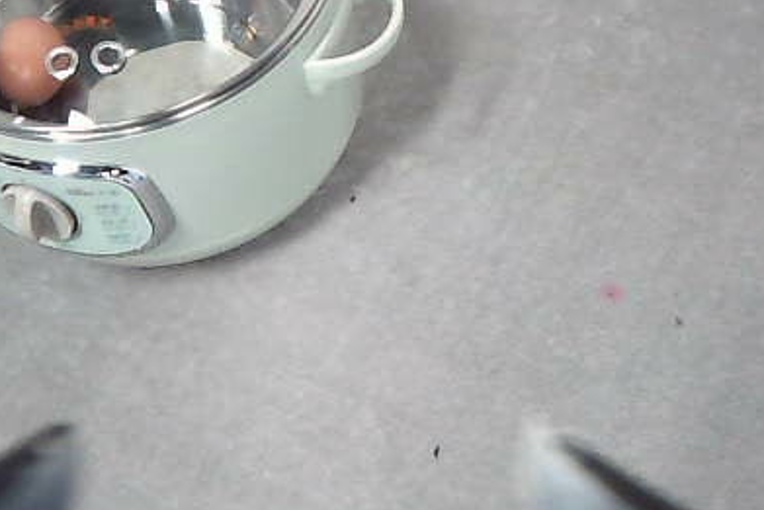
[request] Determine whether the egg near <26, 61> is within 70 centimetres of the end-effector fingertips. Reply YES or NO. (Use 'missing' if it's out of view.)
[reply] YES
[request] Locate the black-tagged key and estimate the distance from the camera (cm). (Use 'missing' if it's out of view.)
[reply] missing
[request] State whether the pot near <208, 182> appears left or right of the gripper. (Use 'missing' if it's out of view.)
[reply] left
